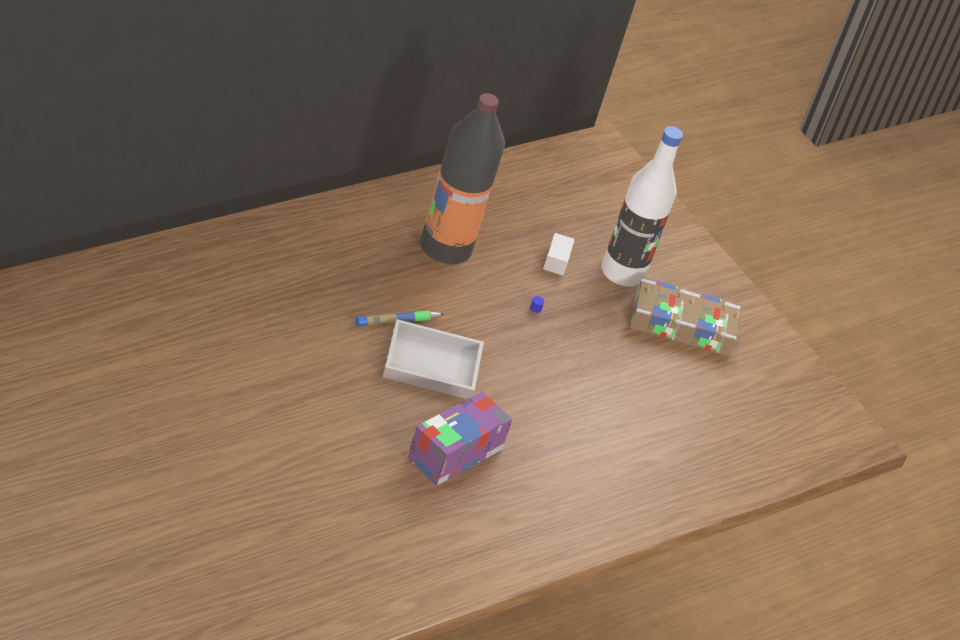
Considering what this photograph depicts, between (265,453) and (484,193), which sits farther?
(484,193)

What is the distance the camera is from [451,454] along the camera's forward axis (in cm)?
365.0

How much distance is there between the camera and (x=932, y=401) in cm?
500.0

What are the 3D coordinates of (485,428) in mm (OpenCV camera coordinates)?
(8, 161, 3695)

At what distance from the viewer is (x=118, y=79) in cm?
372.8

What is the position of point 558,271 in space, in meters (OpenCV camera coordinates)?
(0.129, -0.079, 4.086)

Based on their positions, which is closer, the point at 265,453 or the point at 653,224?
the point at 265,453

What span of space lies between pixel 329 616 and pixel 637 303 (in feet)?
2.786

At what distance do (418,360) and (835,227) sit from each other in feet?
5.647

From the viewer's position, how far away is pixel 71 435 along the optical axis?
3593 mm

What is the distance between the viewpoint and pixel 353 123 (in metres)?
4.103

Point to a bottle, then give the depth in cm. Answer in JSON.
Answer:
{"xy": [643, 215], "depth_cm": 400.4}

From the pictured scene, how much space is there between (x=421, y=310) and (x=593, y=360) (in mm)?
284

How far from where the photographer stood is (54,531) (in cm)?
345.8

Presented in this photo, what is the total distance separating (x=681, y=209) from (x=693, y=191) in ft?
3.400

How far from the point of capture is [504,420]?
3.716m

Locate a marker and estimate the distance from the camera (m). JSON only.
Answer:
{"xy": [396, 316], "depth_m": 3.908}

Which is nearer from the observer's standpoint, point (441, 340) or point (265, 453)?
point (265, 453)

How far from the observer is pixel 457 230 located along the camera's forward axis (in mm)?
3997
